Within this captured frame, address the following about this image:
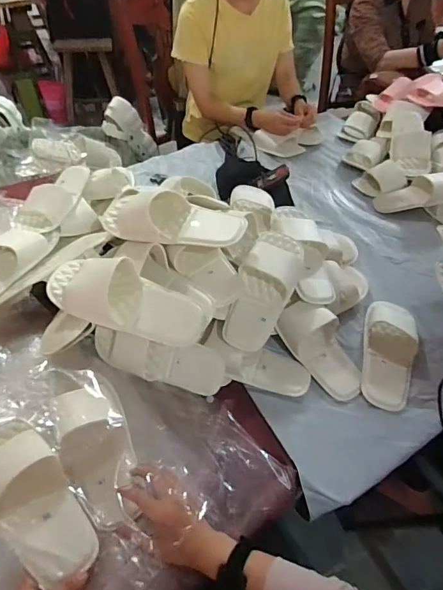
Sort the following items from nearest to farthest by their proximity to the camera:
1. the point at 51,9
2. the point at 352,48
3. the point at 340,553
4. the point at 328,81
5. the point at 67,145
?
the point at 340,553, the point at 67,145, the point at 352,48, the point at 328,81, the point at 51,9

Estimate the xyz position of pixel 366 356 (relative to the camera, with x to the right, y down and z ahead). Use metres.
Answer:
(0.259, 0.110, 0.706)

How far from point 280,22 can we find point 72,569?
1402 mm

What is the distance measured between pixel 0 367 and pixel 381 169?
38.32 inches

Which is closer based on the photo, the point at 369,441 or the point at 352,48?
the point at 369,441

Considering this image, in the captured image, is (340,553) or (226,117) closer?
(340,553)

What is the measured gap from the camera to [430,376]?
707 mm

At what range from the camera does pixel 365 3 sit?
129.5cm

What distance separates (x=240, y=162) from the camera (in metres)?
1.006

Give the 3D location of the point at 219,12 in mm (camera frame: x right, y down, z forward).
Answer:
(-4, -794, 1120)

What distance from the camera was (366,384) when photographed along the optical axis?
0.669 metres

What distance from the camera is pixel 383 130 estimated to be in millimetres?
1110

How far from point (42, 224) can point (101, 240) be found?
149mm

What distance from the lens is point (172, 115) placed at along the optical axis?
1.452m

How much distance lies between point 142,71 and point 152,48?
104 millimetres

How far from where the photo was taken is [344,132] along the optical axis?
1.170 m

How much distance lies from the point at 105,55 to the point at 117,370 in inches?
81.87

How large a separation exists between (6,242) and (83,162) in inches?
18.94

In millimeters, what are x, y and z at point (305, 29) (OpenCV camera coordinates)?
(478, -1511, 2262)

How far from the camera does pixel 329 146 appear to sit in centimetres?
115.7

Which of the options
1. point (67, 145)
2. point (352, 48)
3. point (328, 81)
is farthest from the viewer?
point (328, 81)

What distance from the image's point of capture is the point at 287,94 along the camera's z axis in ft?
4.204

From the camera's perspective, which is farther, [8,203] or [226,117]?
[226,117]
